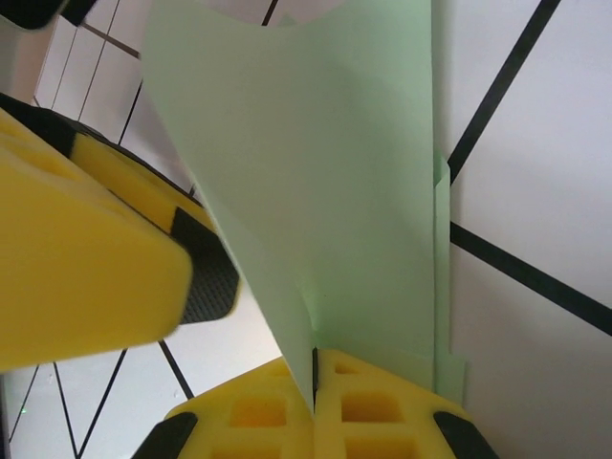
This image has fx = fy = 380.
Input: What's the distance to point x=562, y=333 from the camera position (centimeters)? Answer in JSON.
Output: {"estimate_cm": 6.8}
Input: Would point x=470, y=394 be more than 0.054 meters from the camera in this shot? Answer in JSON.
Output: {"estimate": true}
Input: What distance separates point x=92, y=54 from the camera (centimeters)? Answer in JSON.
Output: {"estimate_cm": 30.4}
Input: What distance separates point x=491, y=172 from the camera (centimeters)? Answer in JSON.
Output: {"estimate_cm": 8.1}
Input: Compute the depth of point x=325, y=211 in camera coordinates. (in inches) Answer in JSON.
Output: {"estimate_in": 4.3}
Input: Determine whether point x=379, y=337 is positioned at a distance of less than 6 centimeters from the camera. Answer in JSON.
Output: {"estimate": false}
